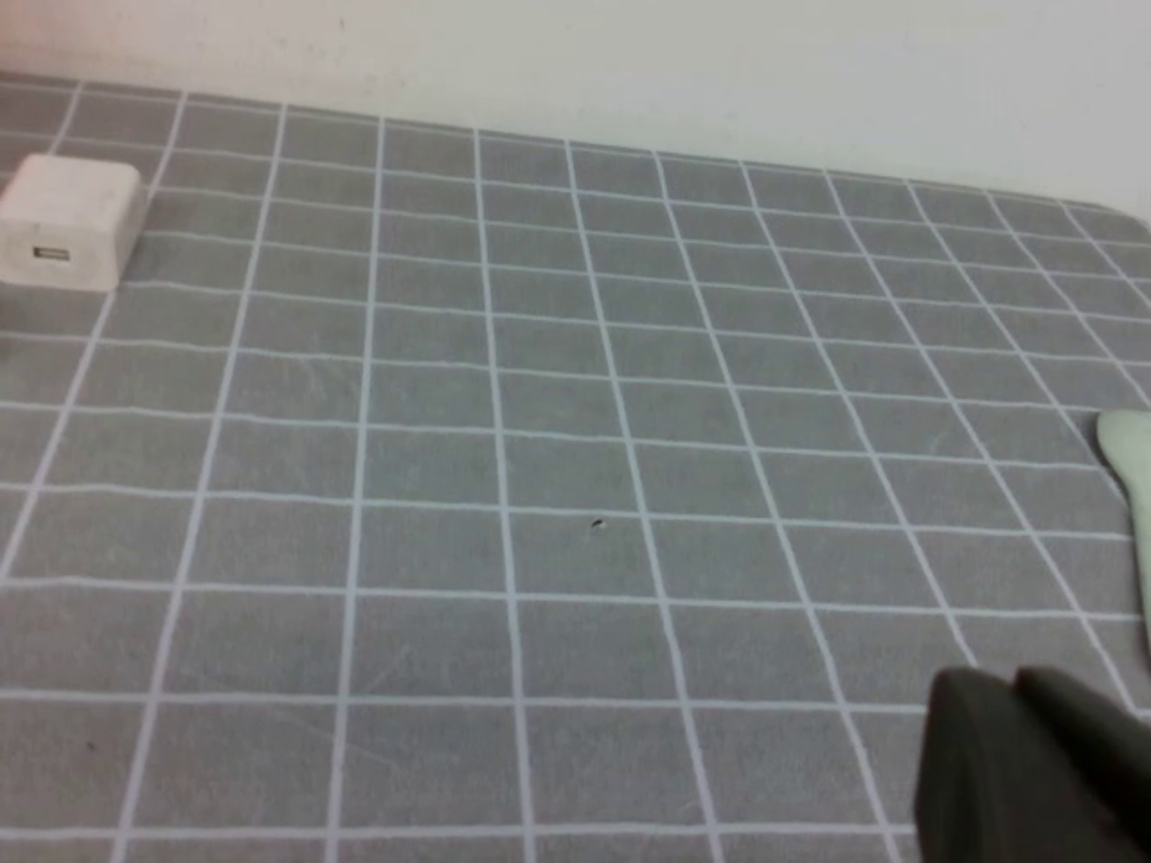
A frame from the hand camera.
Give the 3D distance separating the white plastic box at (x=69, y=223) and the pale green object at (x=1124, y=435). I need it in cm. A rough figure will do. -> 44 cm
